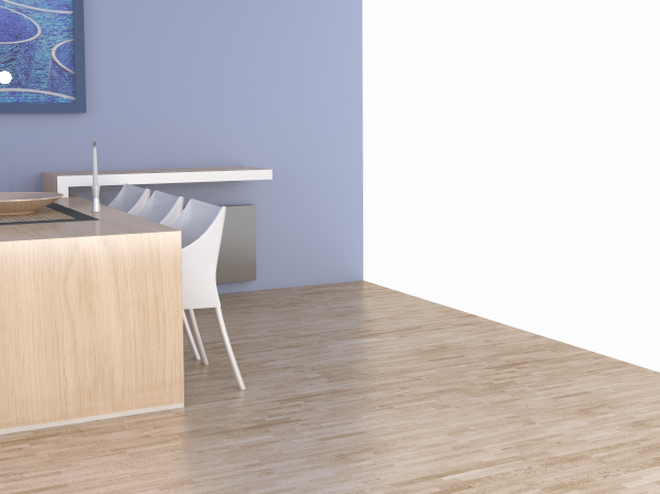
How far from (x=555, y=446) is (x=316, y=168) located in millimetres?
3598

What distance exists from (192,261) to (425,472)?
4.66 feet

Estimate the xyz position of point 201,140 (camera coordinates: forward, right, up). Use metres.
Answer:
(6.35, -0.83, 0.69)

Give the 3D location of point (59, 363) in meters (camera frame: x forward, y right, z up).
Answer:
(3.78, -1.02, -0.44)

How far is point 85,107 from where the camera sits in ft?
19.5

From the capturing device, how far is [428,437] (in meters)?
3.61

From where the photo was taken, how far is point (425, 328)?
542 centimetres

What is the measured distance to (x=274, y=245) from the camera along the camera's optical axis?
6.67 m

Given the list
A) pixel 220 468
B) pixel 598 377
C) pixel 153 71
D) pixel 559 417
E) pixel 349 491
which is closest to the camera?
pixel 349 491

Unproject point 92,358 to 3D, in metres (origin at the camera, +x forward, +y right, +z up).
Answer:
(3.84, -0.91, -0.43)

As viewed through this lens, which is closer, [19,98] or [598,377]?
[598,377]

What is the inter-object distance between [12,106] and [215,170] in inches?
48.5

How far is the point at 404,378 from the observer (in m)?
4.40

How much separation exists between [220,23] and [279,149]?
3.02ft

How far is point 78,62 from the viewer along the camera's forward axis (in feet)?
19.3

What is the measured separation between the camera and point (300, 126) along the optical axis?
21.8 feet

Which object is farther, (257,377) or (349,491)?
(257,377)

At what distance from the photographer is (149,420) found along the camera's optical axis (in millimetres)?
3858

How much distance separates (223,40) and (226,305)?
1723 millimetres

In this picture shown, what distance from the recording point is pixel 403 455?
342cm

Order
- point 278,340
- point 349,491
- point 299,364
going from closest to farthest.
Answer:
point 349,491 < point 299,364 < point 278,340

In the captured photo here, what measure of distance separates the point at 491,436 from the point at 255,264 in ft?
10.4

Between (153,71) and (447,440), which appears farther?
(153,71)
